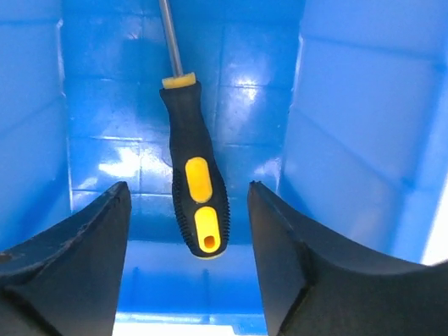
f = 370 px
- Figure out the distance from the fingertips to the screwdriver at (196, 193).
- Around 1.5 inches, I'd say.
